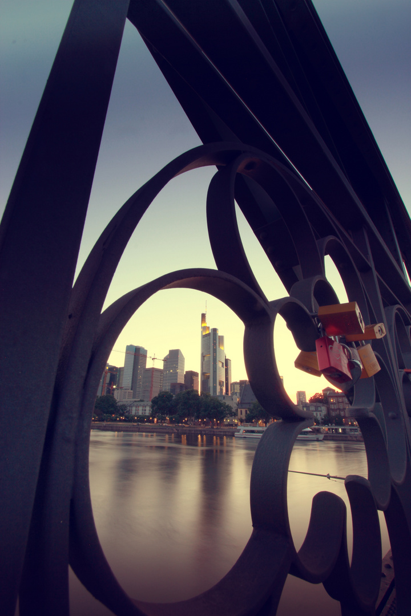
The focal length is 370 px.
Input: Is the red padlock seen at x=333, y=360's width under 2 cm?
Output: no
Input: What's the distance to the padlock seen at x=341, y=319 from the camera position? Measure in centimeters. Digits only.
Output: 36.8
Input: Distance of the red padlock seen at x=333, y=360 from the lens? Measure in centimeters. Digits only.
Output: 36.7
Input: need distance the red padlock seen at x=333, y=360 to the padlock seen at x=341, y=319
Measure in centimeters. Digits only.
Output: 4.1
